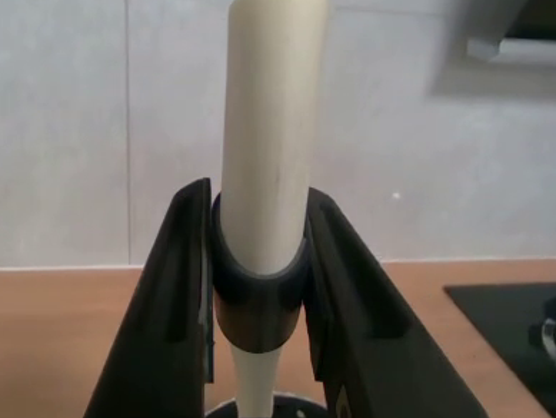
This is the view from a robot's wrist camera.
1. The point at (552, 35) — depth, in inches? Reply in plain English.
The point at (552, 35) appears at a camera distance of 23.4 inches.
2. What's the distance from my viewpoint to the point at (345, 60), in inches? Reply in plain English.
The camera is separated from the point at (345, 60) by 25.1 inches.
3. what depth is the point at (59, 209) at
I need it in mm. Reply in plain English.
The z-distance from the camera to the point at (59, 209) is 638 millimeters.
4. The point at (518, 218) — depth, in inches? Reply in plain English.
The point at (518, 218) appears at a camera distance of 35.2 inches.
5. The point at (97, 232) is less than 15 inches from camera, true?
No
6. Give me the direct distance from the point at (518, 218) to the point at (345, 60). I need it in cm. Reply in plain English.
The direct distance between the point at (518, 218) and the point at (345, 60) works out to 48.0 centimeters.
